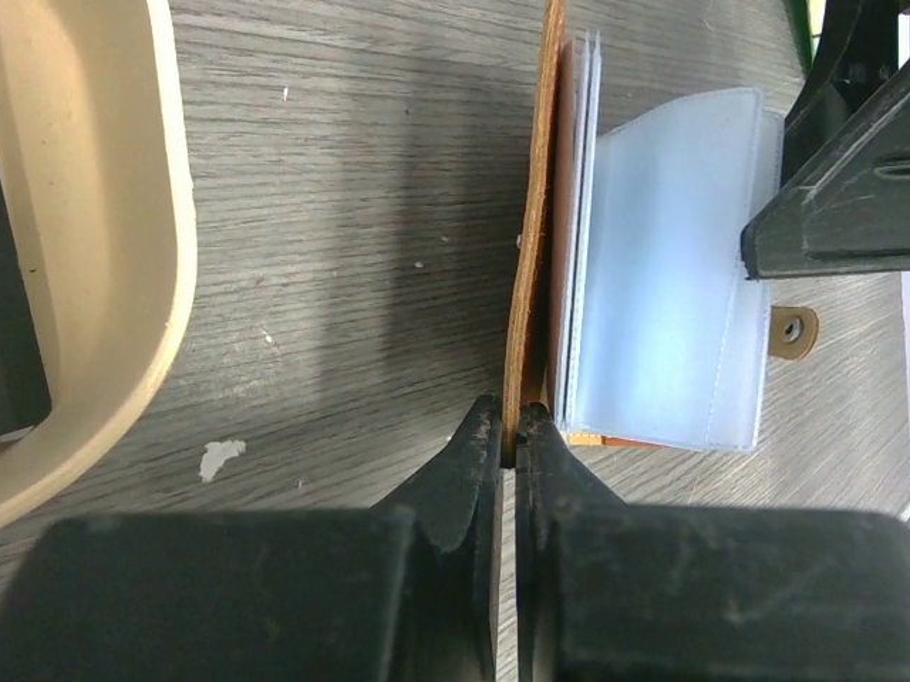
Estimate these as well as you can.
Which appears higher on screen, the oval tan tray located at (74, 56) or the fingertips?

The oval tan tray located at (74, 56).

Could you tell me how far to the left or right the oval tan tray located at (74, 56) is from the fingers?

Left by 7.3 cm.

